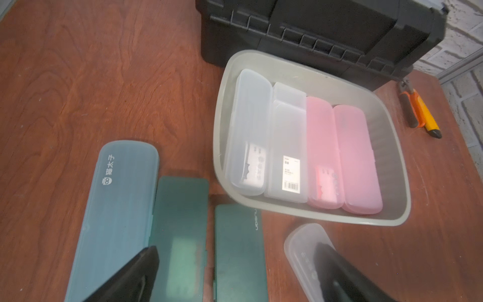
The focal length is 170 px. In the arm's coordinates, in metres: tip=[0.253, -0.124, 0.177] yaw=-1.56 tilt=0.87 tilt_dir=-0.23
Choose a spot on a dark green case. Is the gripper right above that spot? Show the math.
Dark green case: at (240, 269)
Where the gripper would land: (206, 235)
Error right in the picture ≈ 0.044 m
Error up in the picture ≈ -0.038 m
Picture right, in the arm's axes = (cos(yaw), sin(yaw)) = (cos(-1.56), sin(-1.56)) = (0.011, -1.000)
Picture up, in the arm's axes = (-sin(yaw), cos(yaw)) = (1.000, 0.011)
Move = error right × picture right + error up × picture up = 0.044 × (0.011, -1.000) + (-0.038) × (1.000, 0.011) = (-0.038, -0.044) m
Goal = tip + move = (0.253, -0.124) + (-0.038, -0.044) = (0.215, -0.168) m
Distance to move = √((-0.038)² + (-0.044)²) = 0.058 m
Lined up (within 0.02 m)? 0.058 ≥ 0.02, so no
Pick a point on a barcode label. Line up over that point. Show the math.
Barcode label: at (290, 176)
Where the gripper would land: (206, 235)
Error right in the picture ≈ 0.130 m
Error up in the picture ≈ 0.082 m
Picture right, in the arm's axes = (cos(yaw), sin(yaw)) = (cos(-1.56), sin(-1.56)) = (0.011, -1.000)
Picture up, in the arm's axes = (-sin(yaw), cos(yaw)) = (1.000, 0.011)
Move = error right × picture right + error up × picture up = 0.130 × (0.011, -1.000) + 0.082 × (1.000, 0.011) = (0.083, -0.129) m
Goal = tip + move = (0.253, -0.124) + (0.083, -0.129) = (0.336, -0.253) m
Distance to move = √(0.083² + (-0.129)²) = 0.153 m
Lined up before the move (within 0.02 m)? 0.153 ≥ 0.02, so no
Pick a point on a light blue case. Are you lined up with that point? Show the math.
Light blue case: at (118, 216)
Where the gripper would land: (206, 235)
Error right in the picture ≈ -0.113 m
Error up in the picture ≈ 0.023 m
Picture right, in the arm's axes = (cos(yaw), sin(yaw)) = (cos(-1.56), sin(-1.56)) = (0.011, -1.000)
Picture up, in the arm's axes = (-sin(yaw), cos(yaw)) = (1.000, 0.011)
Move = error right × picture right + error up × picture up = -0.113 × (0.011, -1.000) + 0.023 × (1.000, 0.011) = (0.022, 0.113) m
Goal = tip + move = (0.253, -0.124) + (0.022, 0.113) = (0.275, -0.011) m
Distance to move = √(0.022² + 0.113²) = 0.115 m
Lined up (within 0.02 m)? 0.115 ≥ 0.02, so no
